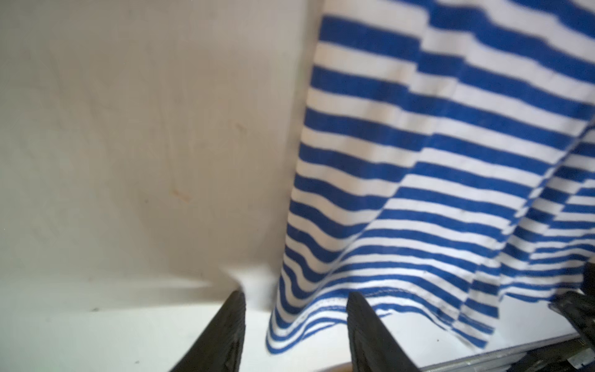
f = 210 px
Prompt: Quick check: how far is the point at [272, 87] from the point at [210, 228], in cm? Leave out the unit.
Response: 5.1

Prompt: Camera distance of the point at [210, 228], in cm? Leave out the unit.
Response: 7.7

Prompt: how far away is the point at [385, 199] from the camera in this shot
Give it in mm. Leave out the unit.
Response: 69

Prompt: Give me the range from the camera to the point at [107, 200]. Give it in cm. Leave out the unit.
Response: 6.5

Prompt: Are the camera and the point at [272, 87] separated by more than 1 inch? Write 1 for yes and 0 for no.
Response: 1

